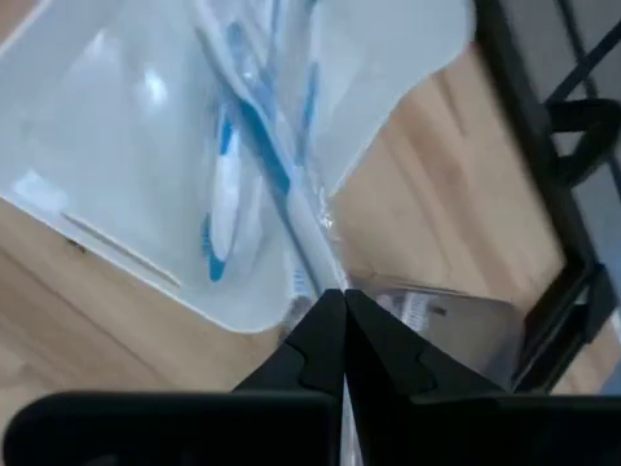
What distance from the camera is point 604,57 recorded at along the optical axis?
6.052ft

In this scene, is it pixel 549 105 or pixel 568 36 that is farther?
pixel 568 36

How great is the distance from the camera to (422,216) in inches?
12.79

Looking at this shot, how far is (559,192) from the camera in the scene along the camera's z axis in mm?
373

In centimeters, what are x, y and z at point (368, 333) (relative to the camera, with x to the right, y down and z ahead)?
(1.1, 1.9, 8.0)

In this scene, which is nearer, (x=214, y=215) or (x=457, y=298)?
(x=214, y=215)

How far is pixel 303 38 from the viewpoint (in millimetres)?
225

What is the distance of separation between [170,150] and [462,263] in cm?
25.1

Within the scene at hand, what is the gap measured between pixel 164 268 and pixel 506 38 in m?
0.294

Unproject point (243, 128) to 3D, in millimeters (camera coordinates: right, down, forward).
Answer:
(-30, -47, 189)

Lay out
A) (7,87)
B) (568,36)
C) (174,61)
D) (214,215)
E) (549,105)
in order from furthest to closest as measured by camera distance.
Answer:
(568,36)
(549,105)
(174,61)
(214,215)
(7,87)

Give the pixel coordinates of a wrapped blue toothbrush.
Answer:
[265, 143]

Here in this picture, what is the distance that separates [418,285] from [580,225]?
190mm

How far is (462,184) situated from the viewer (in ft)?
1.116

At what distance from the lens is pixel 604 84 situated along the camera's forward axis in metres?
1.877

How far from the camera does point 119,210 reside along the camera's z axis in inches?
8.64

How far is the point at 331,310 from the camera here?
0.091 m

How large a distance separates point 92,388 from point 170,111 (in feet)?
0.516
